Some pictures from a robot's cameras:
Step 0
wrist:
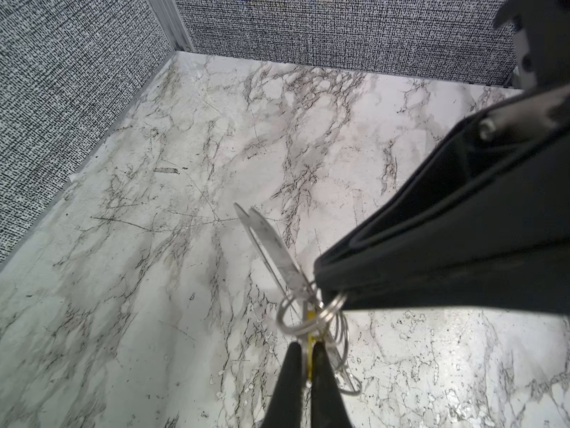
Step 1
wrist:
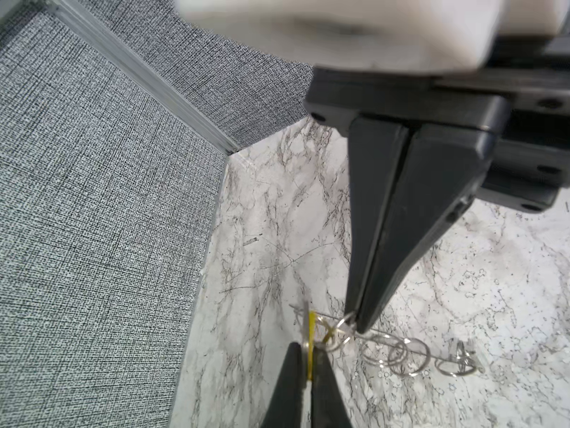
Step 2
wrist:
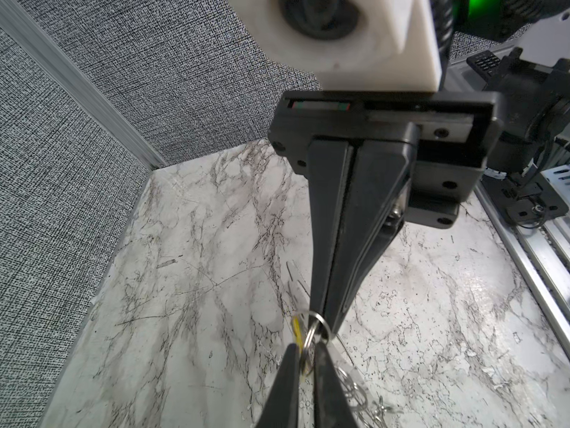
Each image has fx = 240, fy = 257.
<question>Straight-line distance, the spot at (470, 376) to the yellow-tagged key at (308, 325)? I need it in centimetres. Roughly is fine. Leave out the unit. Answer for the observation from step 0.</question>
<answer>26</answer>
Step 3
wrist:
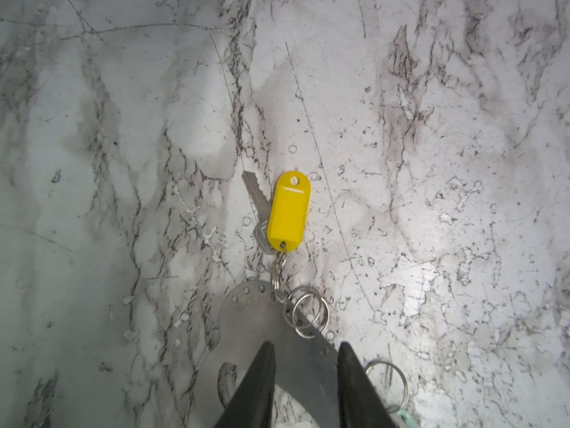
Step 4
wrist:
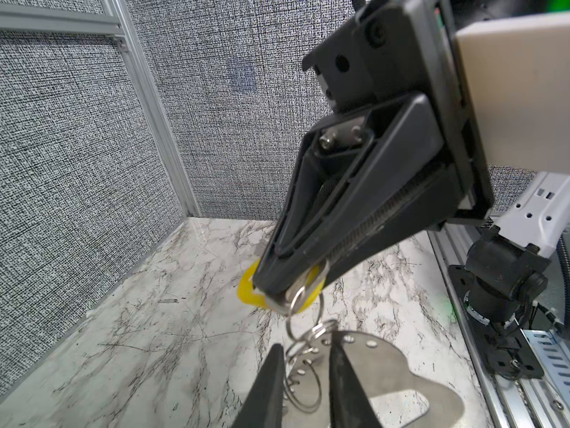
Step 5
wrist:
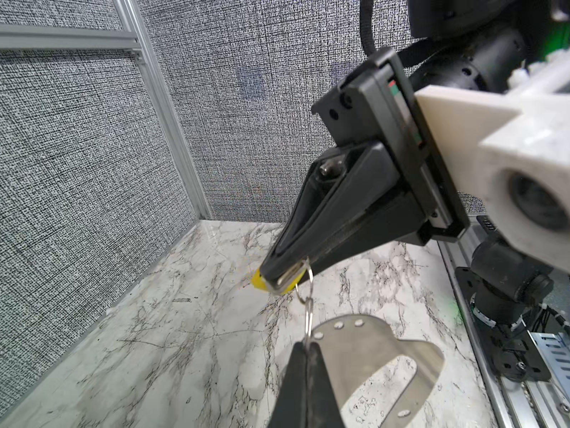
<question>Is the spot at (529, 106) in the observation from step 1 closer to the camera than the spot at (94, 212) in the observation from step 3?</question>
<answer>yes</answer>
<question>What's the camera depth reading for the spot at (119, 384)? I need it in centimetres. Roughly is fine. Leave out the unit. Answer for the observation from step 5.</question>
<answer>41</answer>
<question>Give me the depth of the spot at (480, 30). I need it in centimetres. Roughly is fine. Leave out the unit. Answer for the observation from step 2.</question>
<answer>15</answer>
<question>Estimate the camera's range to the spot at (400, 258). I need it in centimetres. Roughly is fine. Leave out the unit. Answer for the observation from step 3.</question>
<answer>14</answer>
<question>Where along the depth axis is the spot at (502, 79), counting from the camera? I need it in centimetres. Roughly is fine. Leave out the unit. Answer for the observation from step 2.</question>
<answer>26</answer>
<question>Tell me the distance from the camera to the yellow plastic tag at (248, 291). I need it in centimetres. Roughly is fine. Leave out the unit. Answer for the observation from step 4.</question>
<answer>10</answer>
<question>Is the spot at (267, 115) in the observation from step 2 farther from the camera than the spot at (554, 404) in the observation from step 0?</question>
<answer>yes</answer>
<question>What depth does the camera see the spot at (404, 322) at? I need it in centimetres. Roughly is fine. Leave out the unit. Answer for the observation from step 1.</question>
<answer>30</answer>
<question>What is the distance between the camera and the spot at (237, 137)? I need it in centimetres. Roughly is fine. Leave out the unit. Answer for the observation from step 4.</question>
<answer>68</answer>
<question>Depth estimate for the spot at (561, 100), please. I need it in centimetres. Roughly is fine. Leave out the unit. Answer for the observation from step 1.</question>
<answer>6</answer>
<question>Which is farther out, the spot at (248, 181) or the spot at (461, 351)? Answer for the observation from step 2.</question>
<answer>spot at (248, 181)</answer>
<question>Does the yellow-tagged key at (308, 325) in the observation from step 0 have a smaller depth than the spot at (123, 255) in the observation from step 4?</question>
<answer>yes</answer>
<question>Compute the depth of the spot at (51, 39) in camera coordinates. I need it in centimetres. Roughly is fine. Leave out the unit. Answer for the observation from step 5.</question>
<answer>47</answer>
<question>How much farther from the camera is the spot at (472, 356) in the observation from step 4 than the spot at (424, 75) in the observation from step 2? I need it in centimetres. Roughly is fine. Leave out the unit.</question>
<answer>25</answer>
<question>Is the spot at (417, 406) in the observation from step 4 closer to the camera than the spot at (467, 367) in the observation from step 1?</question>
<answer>no</answer>
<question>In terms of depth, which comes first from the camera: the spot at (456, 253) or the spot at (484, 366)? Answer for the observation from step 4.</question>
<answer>spot at (484, 366)</answer>
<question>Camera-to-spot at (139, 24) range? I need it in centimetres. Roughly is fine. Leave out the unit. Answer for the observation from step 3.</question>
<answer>18</answer>
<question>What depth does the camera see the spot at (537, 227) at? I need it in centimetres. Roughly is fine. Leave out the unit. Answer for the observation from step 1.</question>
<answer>25</answer>
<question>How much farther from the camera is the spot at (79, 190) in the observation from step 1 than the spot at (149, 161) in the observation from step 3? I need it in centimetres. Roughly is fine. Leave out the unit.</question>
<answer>32</answer>
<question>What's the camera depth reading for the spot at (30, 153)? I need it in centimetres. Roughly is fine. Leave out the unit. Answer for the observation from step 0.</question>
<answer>41</answer>
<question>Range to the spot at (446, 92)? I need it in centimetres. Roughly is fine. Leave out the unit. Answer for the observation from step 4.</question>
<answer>8</answer>
